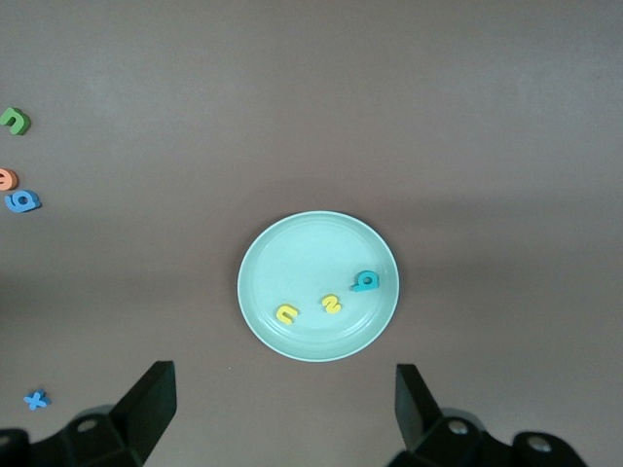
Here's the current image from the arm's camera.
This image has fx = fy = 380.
Question: What's the distance to pixel (x=373, y=147) from the camera position?
Answer: 17.5 inches

Question: Let me check the distance from pixel (x=181, y=447) to pixel (x=523, y=215).
Answer: 22.5 inches

Question: For this image, is pixel (x=523, y=215) less than 8 inches away from the camera? Reply YES or NO.
Answer: NO

Question: Roughly how much farther back than pixel (x=274, y=63) is pixel (x=181, y=447)?
Answer: 5.0 inches

Question: Seen from the camera, which is farther off, pixel (x=408, y=340) or pixel (x=351, y=41)?
Answer: Pixel (x=408, y=340)

Question: In the actual world, pixel (x=408, y=340) is how far from pixel (x=274, y=63)?
Answer: 15.2 inches

Question: Where along the depth axis is pixel (x=553, y=144), counting from the camera?
Answer: 17.6 inches

Question: Measure the straight-line distance from pixel (x=553, y=144) to pixel (x=351, y=41).
Answer: 10.6 inches

